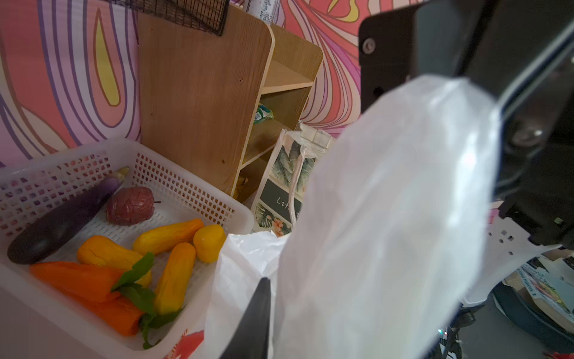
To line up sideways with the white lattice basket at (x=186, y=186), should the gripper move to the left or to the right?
left
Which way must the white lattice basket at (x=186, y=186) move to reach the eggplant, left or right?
left
